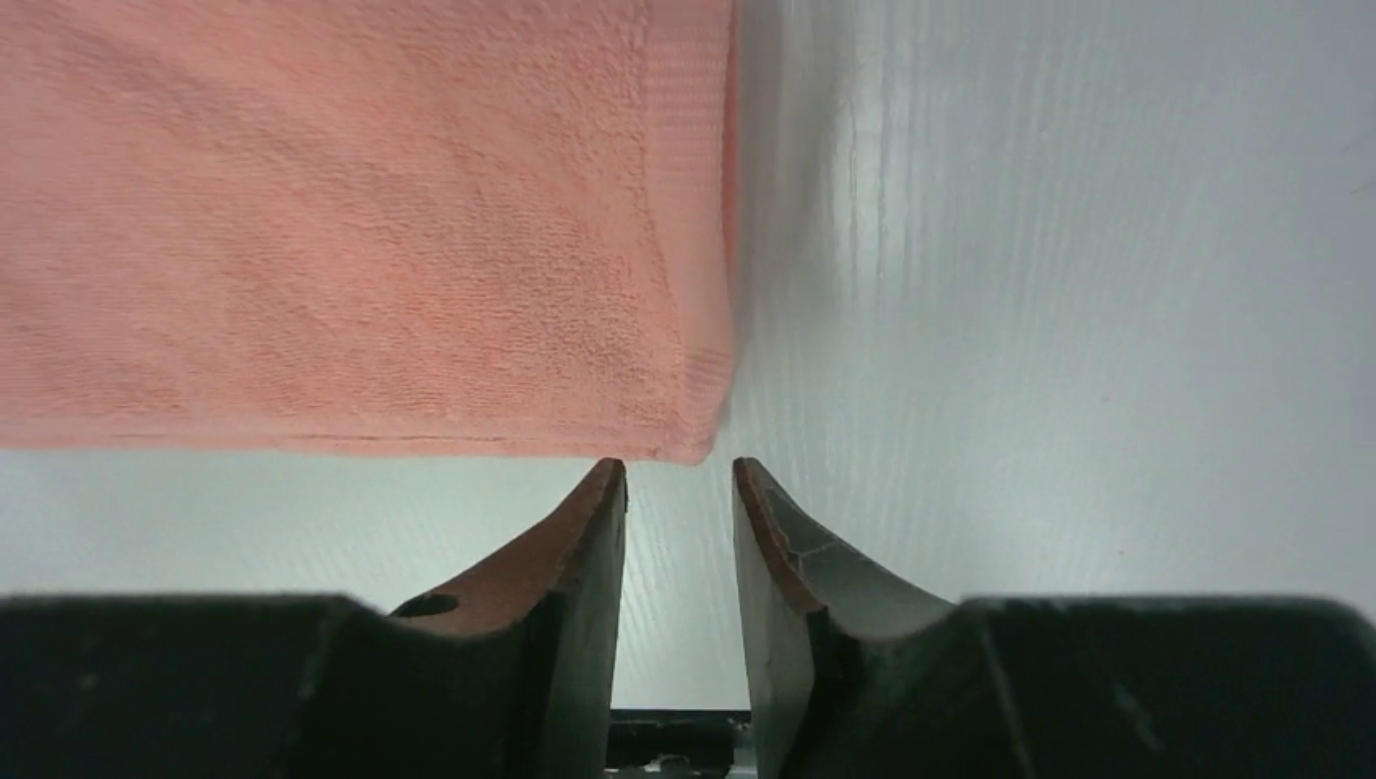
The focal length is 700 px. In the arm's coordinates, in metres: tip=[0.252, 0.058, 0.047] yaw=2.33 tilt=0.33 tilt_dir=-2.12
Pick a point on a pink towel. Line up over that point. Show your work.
Pink towel: pixel (365, 236)
Going straight down, the gripper lands at: (692, 375)
Error right in the picture ≈ -0.080 m
Error up in the picture ≈ 0.035 m
Picture right, in the arm's axes = (cos(yaw), sin(yaw)) = (cos(2.33), sin(2.33)) = (-0.688, 0.725)
Picture up, in the arm's axes = (-sin(yaw), cos(yaw)) = (-0.725, -0.688)
Move = error right · picture right + error up · picture up = -0.080 · (-0.688, 0.725) + 0.035 · (-0.725, -0.688) = (0.030, -0.082) m
New position = tip + move = (0.252, 0.058) + (0.030, -0.082) = (0.282, -0.024) m
Distance to move = √(0.030² + (-0.082)²) = 0.087 m
Lined up already (within 0.02 m)? 0.087 ≥ 0.02, so no
